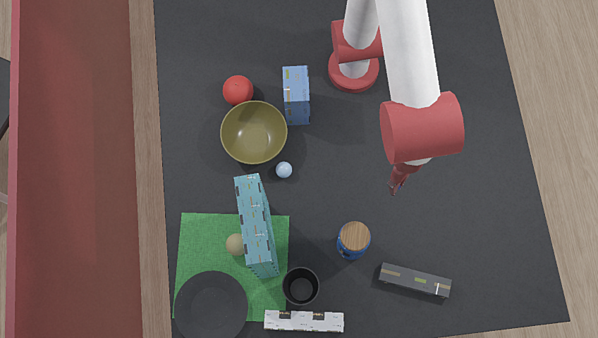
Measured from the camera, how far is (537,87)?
7.785 feet

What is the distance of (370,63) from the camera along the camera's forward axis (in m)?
1.616

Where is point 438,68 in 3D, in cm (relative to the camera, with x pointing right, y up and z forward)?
(39.1, 28.1, 164.5)

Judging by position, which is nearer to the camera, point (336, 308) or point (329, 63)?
point (336, 308)

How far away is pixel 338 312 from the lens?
146.9 centimetres

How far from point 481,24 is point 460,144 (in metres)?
0.850

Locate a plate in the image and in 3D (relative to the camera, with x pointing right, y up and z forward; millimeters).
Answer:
(211, 306), at (-220, -345, 1474)

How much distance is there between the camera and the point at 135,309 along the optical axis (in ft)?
6.866

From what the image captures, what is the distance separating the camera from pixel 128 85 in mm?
2362

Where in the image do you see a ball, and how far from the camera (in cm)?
[235, 244], 146.3 cm

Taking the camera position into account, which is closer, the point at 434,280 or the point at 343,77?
the point at 434,280

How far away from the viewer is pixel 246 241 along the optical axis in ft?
4.014

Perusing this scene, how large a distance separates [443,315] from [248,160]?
0.634 m

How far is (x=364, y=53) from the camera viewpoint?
1446 millimetres

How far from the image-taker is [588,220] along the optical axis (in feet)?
7.283

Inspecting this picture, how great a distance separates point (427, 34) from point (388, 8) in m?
0.075

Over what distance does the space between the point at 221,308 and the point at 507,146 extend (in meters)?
0.863

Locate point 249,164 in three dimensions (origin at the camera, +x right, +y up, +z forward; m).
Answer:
(-0.126, 0.012, 1.521)

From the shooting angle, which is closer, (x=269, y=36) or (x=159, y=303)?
(x=269, y=36)
